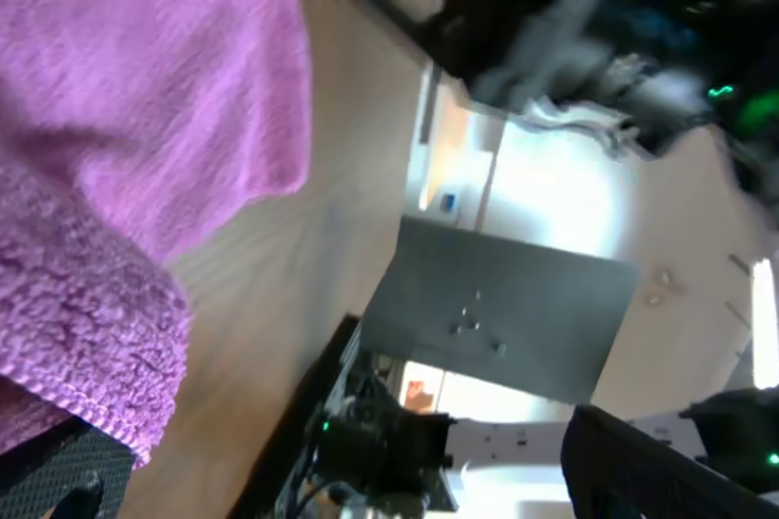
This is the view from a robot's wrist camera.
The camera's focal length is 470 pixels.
(1) Which way and how far, horizontally and vertically, to line the fingers up with the purple cloth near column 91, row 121?
a: 0.084 m to the left, then 0.045 m down
b: 0.084 m to the left, then 0.045 m up
c: 0.084 m to the right, then 0.045 m down
d: 0.084 m to the right, then 0.045 m up
Solution: b
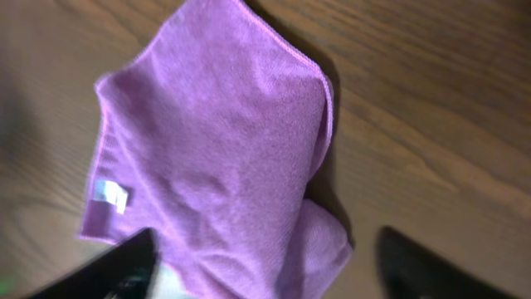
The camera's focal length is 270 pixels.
(2) Which way and how far, horizontally and vertically, to line the fingers up with the purple cloth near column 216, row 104?
a: 0.040 m to the left, then 0.010 m up
b: 0.040 m to the right, then 0.010 m up
Solution: a
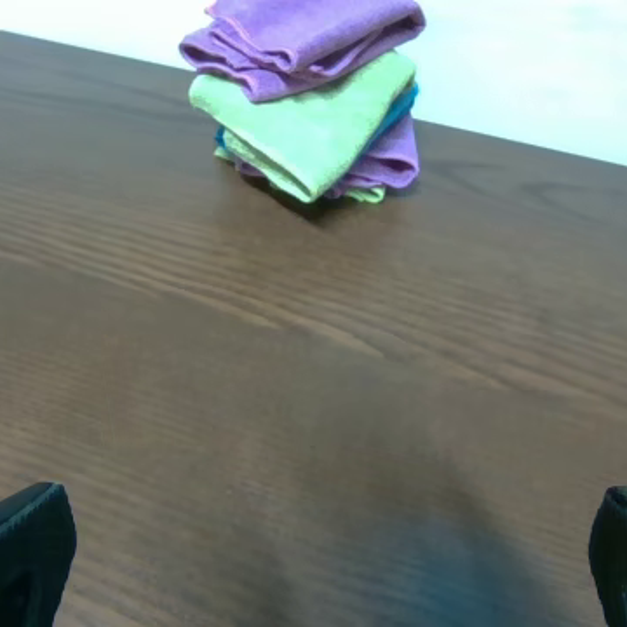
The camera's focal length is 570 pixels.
(3) Which way and how far, horizontally and vertically, to line the fingers up with the purple cloth near column 283, row 46?
a: 0.029 m to the left, then 0.067 m down
b: 0.029 m to the right, then 0.067 m down
c: 0.029 m to the left, then 0.067 m up
d: 0.029 m to the right, then 0.067 m up
Solution: c
